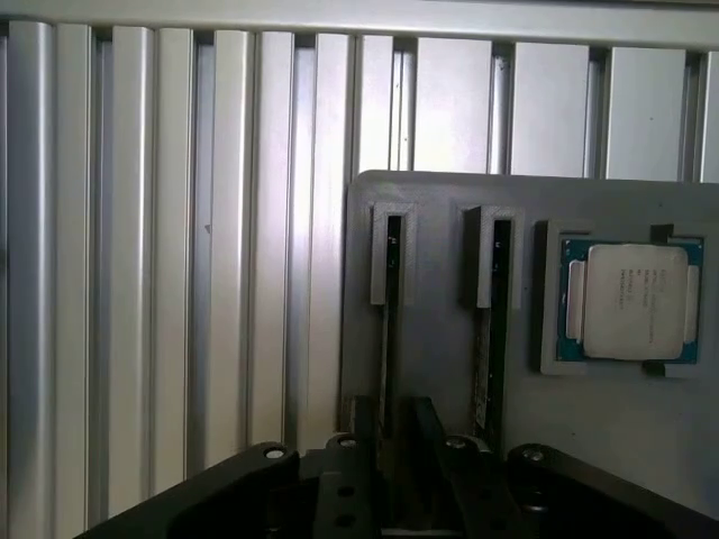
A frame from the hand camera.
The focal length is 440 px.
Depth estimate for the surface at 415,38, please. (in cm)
17.8 centimeters

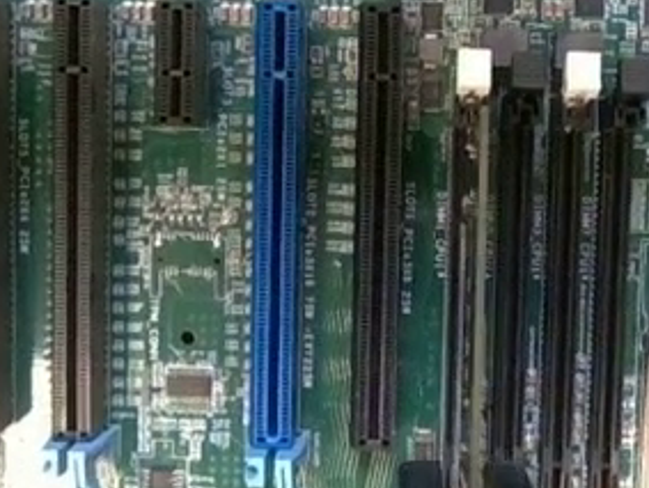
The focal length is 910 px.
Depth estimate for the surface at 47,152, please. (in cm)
19.4 centimeters

